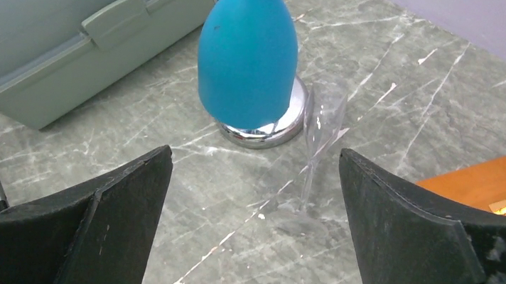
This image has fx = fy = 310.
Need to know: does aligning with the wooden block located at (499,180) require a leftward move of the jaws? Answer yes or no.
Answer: no
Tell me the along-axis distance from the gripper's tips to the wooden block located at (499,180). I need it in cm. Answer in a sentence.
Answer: Moving straight along its axis, the tool tip reaches the level of the wooden block located at (499,180) after 9.8 cm.
